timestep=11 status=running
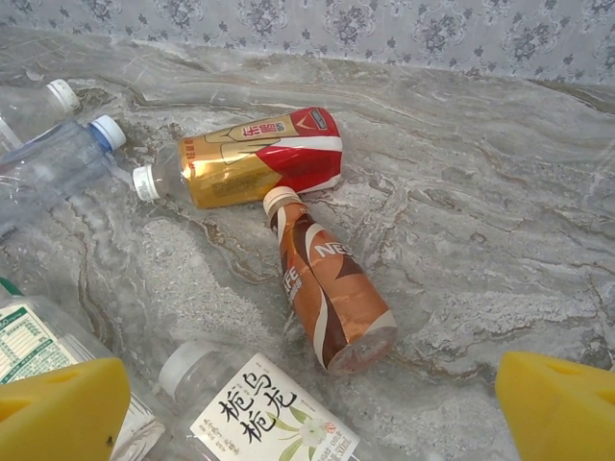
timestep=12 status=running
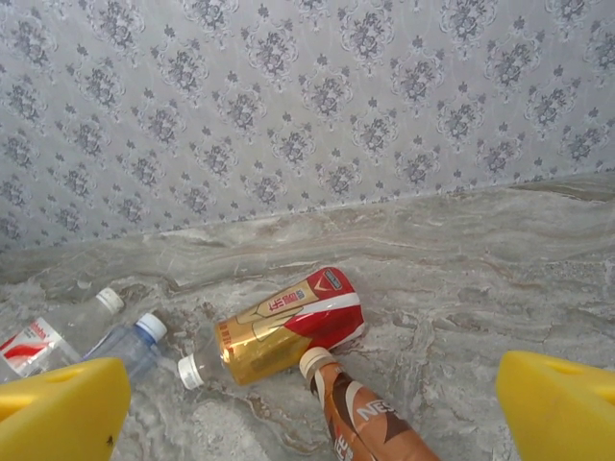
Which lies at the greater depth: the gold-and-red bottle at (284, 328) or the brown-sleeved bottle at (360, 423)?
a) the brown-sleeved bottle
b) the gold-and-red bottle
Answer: b) the gold-and-red bottle
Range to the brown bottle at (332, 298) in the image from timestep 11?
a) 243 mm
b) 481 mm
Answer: a) 243 mm
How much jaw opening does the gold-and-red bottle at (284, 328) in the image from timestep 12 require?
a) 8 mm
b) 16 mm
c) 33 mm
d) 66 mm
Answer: d) 66 mm
